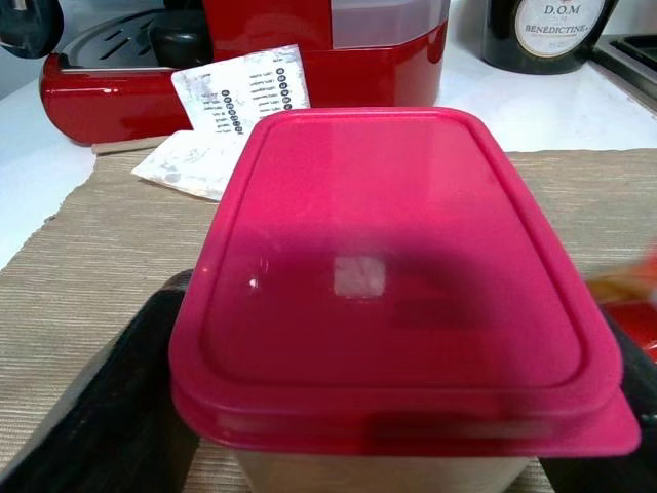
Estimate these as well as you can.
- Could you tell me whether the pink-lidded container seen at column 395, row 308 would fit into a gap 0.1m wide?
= Yes
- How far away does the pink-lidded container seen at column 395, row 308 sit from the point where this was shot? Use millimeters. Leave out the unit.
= 63
